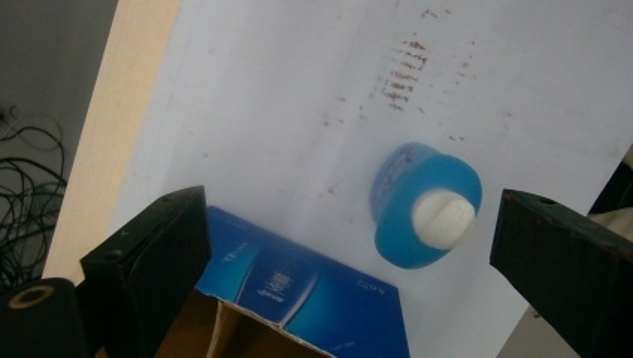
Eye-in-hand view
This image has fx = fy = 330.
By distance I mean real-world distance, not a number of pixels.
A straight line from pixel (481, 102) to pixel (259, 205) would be 0.280 m long.
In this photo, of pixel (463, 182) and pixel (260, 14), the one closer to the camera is pixel (463, 182).
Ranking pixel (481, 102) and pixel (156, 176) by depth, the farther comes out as pixel (156, 176).
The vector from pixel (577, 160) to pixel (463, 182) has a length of 0.244 m.
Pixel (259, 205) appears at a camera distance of 0.397 m.
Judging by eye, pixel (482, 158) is 0.360 m from the camera.
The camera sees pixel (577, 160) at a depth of 0.349 m.
